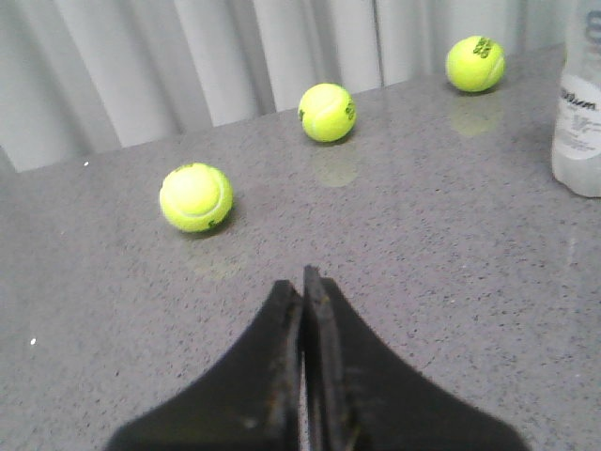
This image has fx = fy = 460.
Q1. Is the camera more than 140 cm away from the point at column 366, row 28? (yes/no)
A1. no

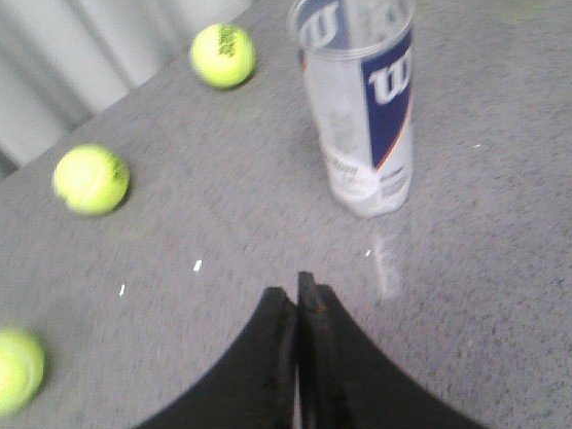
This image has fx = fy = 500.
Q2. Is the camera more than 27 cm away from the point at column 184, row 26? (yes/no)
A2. yes

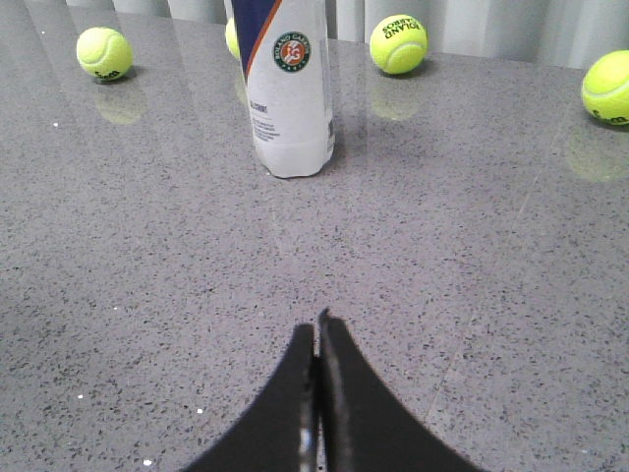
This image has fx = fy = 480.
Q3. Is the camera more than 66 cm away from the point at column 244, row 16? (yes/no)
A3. no

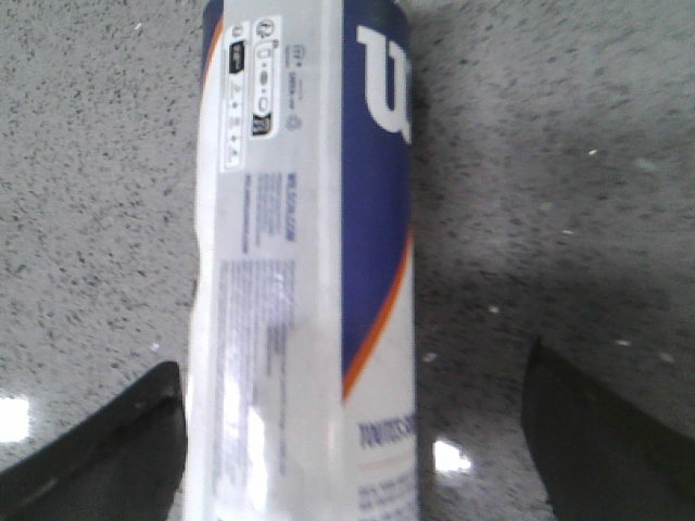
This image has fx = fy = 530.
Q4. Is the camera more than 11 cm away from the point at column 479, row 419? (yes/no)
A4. yes

